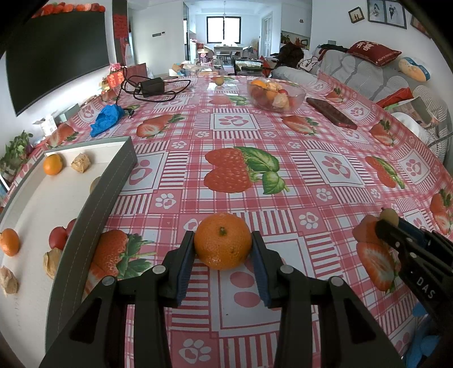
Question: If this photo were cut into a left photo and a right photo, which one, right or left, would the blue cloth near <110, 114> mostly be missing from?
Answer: Right

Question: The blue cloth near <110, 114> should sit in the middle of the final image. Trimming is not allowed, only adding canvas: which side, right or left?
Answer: Left

